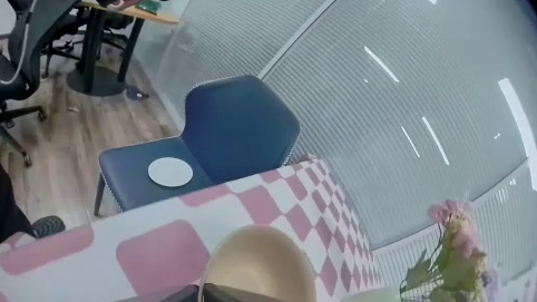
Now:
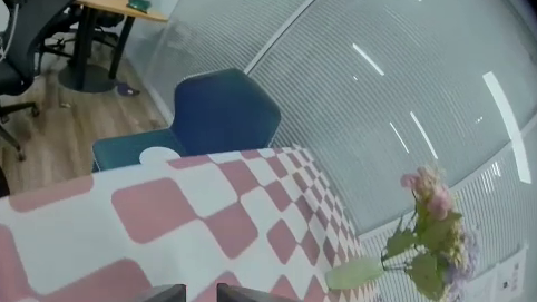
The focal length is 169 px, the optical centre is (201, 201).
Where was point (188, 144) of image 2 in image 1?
[200, 155]
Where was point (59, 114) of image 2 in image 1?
[67, 118]
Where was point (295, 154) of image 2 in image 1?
[313, 168]
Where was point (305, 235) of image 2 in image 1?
[324, 263]
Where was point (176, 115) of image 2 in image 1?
[187, 123]
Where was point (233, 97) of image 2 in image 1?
[248, 106]
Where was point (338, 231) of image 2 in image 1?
[354, 250]
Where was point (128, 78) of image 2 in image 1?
[138, 81]
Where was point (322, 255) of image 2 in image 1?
[339, 282]
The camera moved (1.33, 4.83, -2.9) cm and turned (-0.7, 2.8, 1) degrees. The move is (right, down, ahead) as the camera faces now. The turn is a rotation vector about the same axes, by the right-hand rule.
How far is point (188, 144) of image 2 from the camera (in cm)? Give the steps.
Match in image 1: (200, 155)
Lens distortion: small
With the camera's turn undone = (200, 155) rotated by (0.7, -2.8, -1) degrees = (191, 153)
Parallax in y = 153 - 144 = 9 px, too small to triangulate
Estimated depth ≈ 76.7 cm
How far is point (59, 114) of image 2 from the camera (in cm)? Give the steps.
Match in image 1: (67, 118)
Lens distortion: too large to triangulate
Estimated depth ≈ 96.3 cm
